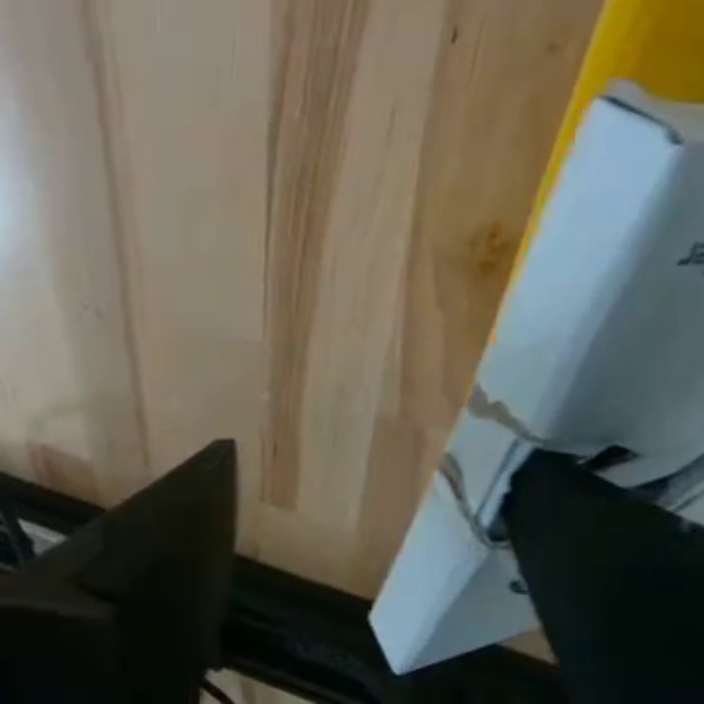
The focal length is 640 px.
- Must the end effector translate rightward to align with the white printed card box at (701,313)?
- yes
